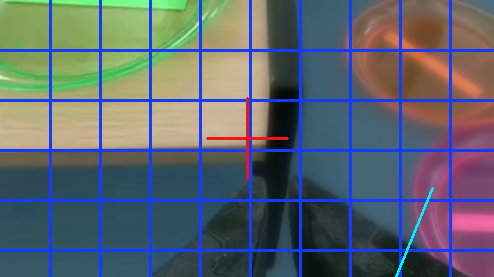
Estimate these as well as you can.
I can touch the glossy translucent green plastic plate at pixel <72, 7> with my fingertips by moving 0.097 metres to the left, 0.041 metres up and 0.121 metres forward.
